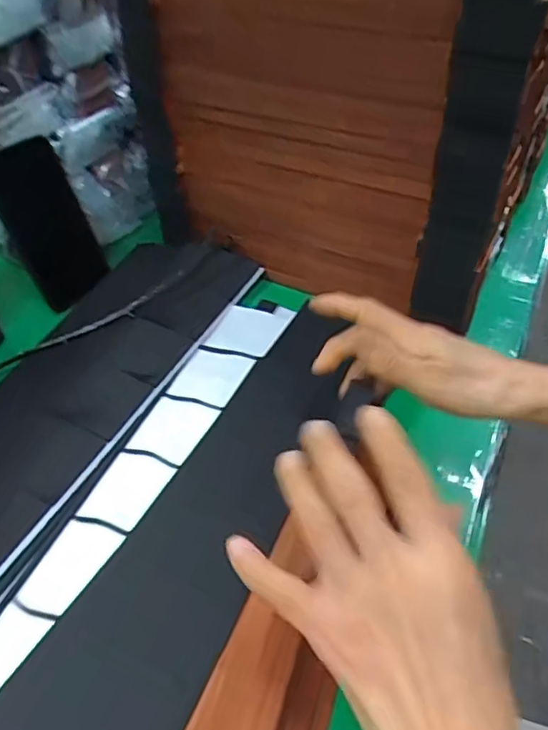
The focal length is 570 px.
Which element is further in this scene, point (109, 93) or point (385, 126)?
point (109, 93)

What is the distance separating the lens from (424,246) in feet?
1.58

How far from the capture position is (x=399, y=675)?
0.21 metres

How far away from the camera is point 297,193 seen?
533 mm

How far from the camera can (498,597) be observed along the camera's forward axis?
1.08 meters

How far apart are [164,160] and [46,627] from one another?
43.4cm

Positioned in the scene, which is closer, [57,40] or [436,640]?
[436,640]

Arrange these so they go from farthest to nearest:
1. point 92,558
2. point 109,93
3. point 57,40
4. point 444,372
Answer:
point 109,93, point 57,40, point 92,558, point 444,372

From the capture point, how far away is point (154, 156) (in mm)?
581

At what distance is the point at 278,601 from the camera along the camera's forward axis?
236 millimetres

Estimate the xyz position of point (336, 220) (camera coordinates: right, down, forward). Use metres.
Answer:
(0.058, -0.135, 0.532)

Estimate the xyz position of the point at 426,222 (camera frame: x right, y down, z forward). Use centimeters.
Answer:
(12.6, -11.8, 47.2)

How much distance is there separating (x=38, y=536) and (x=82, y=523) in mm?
32

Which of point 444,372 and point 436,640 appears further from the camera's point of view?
point 444,372

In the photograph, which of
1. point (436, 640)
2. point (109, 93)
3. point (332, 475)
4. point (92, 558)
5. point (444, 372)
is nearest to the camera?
point (436, 640)

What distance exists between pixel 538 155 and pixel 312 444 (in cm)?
63.4

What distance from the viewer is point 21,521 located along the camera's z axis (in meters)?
0.42

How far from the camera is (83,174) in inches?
24.21

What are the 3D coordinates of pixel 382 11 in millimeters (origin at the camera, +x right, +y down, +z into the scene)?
(75, -244, 392)

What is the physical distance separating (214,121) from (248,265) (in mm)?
152

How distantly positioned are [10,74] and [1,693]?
0.50 metres

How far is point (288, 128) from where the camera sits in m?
0.49

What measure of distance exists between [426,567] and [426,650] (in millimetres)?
30
